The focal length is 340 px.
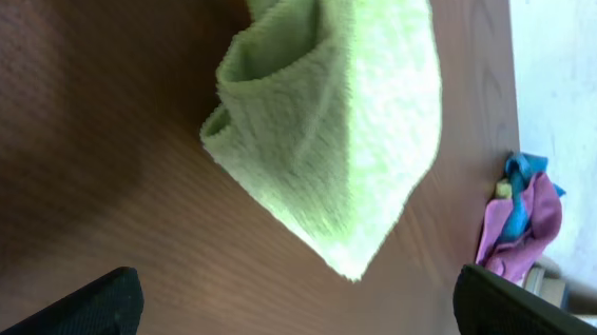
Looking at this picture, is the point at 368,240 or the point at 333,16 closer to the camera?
the point at 333,16

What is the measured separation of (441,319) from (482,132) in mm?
281

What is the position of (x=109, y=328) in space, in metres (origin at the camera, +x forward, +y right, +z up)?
(0.081, -0.045, -0.038)

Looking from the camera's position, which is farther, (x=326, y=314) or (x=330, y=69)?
(x=326, y=314)

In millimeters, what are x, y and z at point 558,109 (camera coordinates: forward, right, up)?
(587, 444, 100)

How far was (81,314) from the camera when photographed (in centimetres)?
7.0

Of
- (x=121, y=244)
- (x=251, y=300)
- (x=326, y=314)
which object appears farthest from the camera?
(x=326, y=314)

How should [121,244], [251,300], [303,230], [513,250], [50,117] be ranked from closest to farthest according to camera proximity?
[50,117], [121,244], [303,230], [251,300], [513,250]

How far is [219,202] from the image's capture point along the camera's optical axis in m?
0.160

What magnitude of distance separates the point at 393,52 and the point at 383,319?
0.916ft

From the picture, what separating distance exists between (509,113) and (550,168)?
26.5 centimetres

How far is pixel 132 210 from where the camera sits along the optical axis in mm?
130

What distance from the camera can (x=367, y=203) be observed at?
0.183 metres

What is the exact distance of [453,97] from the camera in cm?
35.7

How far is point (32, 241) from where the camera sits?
107 mm

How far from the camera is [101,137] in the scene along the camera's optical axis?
116mm

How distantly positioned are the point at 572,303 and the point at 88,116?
66.16 inches

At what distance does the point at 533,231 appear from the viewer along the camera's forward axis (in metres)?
0.569

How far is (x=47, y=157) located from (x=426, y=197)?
1.090 ft

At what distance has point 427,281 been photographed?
16.61 inches

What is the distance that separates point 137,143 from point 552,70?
0.616 m

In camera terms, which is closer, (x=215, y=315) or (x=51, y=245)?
(x=51, y=245)

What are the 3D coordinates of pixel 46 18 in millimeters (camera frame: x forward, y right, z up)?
(98, -74, 44)
